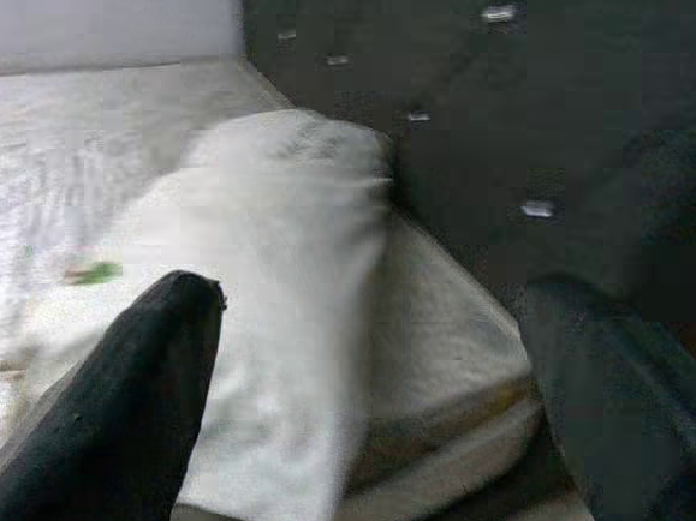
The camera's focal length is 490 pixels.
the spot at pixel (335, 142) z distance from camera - 67.9 centimeters
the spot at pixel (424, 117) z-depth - 71.2 centimeters
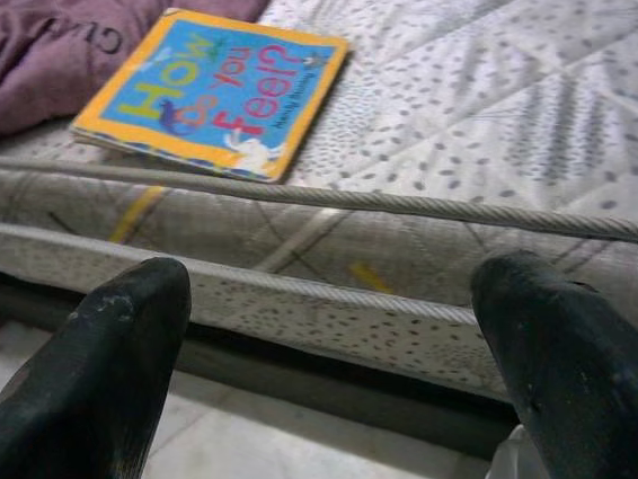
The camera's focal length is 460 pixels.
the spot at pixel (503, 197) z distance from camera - 28.6 centimeters
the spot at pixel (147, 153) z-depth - 35.7 centimeters
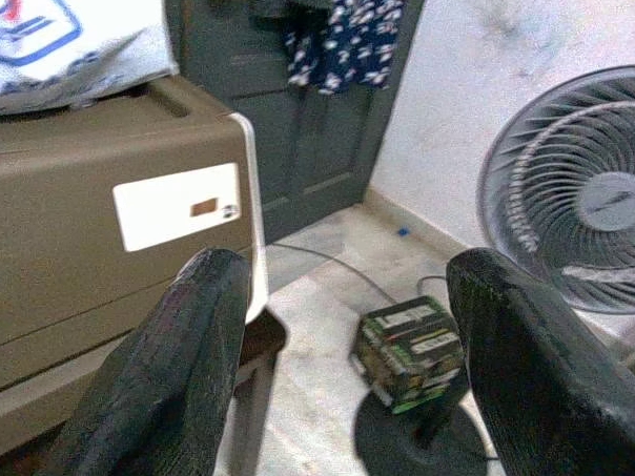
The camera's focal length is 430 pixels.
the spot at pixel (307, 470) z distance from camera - 81.9 centimeters
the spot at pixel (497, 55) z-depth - 110.4 centimeters
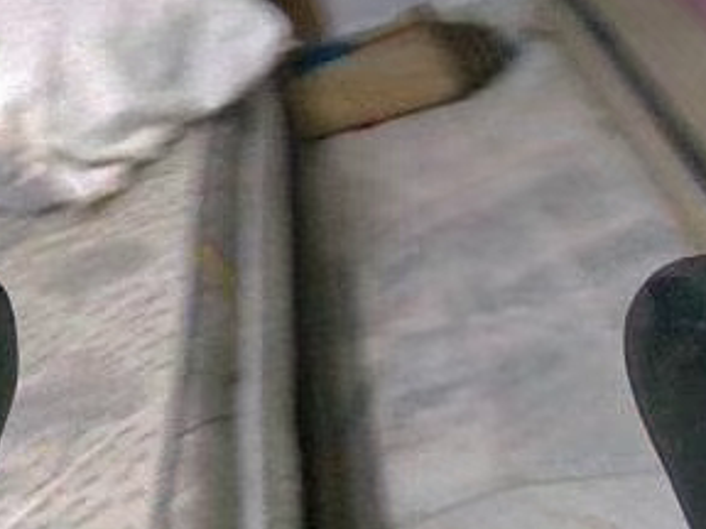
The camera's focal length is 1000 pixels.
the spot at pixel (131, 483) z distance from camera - 56.4 centimeters
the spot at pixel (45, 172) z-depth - 80.8 centimeters
